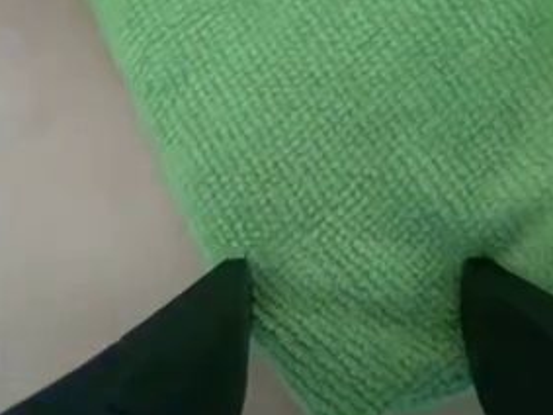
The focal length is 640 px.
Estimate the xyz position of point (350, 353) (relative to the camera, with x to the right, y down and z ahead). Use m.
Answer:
(0.013, 0.025, 0.110)

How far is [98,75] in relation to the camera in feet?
0.407

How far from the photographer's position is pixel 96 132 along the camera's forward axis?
0.403 feet

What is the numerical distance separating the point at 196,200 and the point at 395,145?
37 mm

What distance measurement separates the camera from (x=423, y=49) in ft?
0.361

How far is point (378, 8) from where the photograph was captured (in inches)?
4.41

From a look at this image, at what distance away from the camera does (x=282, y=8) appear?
11.5 cm

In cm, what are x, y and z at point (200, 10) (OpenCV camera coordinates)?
(-1.4, -3.7, 11.8)

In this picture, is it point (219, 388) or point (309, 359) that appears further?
point (309, 359)

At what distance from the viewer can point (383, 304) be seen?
0.358ft

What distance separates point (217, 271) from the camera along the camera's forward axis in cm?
10.1

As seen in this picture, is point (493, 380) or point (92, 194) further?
point (92, 194)

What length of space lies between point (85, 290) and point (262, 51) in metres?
0.055

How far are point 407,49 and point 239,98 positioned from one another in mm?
31

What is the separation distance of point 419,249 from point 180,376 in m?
0.054

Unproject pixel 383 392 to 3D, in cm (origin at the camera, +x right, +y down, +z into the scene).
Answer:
(1.9, 3.2, 10.9)

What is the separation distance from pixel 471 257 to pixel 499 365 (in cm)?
1.9

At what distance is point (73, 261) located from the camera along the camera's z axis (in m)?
0.122

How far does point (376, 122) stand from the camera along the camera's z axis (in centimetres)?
11.0

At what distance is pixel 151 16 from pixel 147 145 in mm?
24

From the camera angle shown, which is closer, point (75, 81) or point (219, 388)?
point (219, 388)
